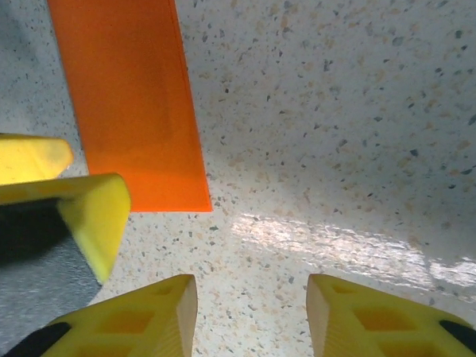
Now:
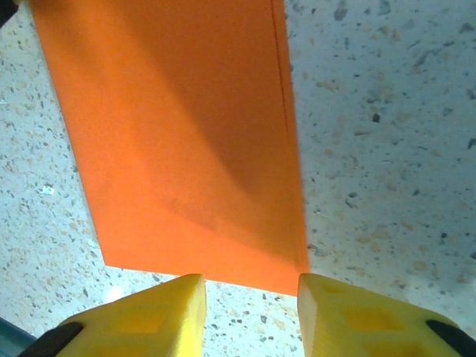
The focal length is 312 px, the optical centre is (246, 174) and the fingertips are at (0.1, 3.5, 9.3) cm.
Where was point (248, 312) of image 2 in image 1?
[181, 231]
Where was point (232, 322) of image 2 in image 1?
[173, 241]
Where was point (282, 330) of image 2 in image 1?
[201, 240]
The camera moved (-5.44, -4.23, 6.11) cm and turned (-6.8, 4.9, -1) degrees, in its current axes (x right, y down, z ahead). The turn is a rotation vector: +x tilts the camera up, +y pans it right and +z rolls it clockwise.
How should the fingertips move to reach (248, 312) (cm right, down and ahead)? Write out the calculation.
In image 1: (181, 231)
Lens distortion: small
Corrected for the turn = (181, 231) rotated by (6.8, -4.9, 1) degrees = (153, 193)
Parallax in y = 193 − 312 = -119 px
Pixels from centre = 193 − 174 = 19 px
Depth = (focal length × move down − pixels from centre × move ahead) / parallax = (312 × (-4.23) − 19 × 6.11) / (-119) = (-1319.76 − 116.09) / (-119) = -1435.85 / (-119) = 12.1 cm
Right of the camera = (x − centre x) × depth / focal length = (248 − 246) × 12.1 / 312 = 0.1 cm
Down from the camera = (y − centre y) × depth / focal length = (312 − 174) × 12.1 / 312 = 5.4 cm
From the fingertips = (right, down, depth) − fingertips = (0.1, 5.4, 12.1) − (0.1, 3.5, 9.3) = (0.0, 1.9, 2.8) cm
Is that point where the fingertips would close? no
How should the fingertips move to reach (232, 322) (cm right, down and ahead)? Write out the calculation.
In image 1: (173, 241)
Lens distortion: small
Corrected for the turn = (173, 241) rotated by (6.8, -4.9, 1) degrees = (145, 203)
Parallax in y = 203 − 322 = -119 px
Pixels from centre = 203 − 174 = 29 px
Depth = (focal length × move down − pixels from centre × move ahead) / parallax = (312 × (-4.23) − 29 × 6.11) / (-119) = (-1319.76 − 177.19) / (-119) = -1496.95 / (-119) = 12.6 cm
Right of the camera = (x − centre x) × depth / focal length = (232 − 246) × 12.6 / 312 = -0.6 cm
Down from the camera = (y − centre y) × depth / focal length = (322 − 174) × 12.6 / 312 = 6.0 cm
From the fingertips = (right, down, depth) − fingertips = (-0.6, 6.0, 12.6) − (0.1, 3.5, 9.3) = (-0.7, 2.5, 3.3) cm
Is that point where the fingertips would close? no
